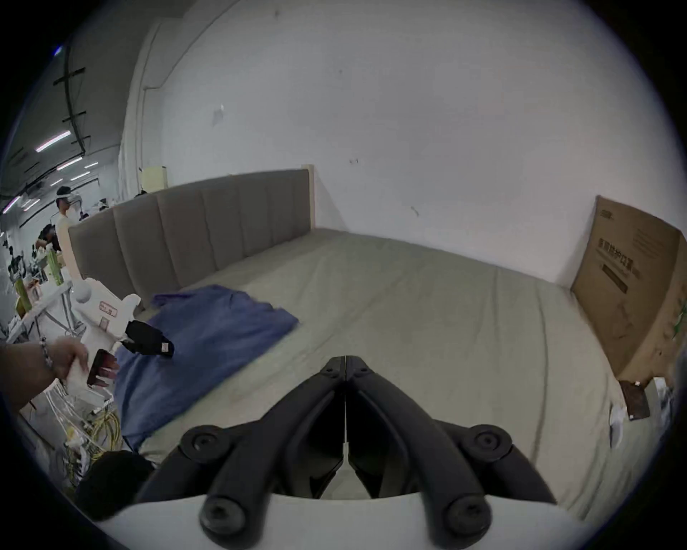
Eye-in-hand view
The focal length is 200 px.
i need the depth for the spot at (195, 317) 0.452 meters or so.
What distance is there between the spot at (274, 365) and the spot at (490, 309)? Straight line: 0.582 meters.
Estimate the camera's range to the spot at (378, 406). Roughly 0.065 meters from the viewpoint.
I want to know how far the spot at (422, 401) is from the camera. It's roughly 0.280 meters from the lens.
